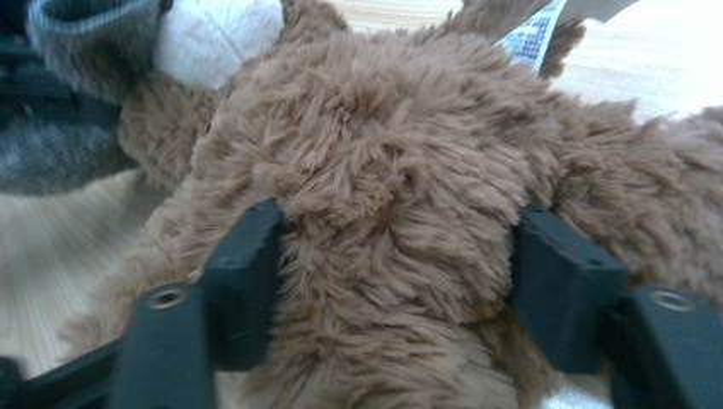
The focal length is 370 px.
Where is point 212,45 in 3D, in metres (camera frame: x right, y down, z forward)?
(-0.066, -0.071, 0.164)

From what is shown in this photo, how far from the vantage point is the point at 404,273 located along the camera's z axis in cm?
7.8

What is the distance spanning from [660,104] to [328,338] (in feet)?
0.718

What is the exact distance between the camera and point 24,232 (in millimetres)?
285

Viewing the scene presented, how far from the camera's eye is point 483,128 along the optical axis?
90 mm

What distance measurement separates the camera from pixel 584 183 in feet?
0.293

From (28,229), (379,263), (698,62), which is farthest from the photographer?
(28,229)

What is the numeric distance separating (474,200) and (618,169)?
0.037 metres

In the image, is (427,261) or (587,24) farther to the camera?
(587,24)

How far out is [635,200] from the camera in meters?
0.085

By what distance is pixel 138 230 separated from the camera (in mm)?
247

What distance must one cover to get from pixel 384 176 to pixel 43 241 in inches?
12.10

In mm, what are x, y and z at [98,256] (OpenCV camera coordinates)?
(-175, 35, 244)

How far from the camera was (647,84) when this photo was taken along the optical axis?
206mm

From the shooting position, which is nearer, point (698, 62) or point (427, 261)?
point (427, 261)

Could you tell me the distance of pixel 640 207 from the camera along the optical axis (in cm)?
8.5

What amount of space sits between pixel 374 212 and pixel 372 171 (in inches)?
0.42

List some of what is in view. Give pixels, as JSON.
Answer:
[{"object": "fabric tag", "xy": [532, 33]}]
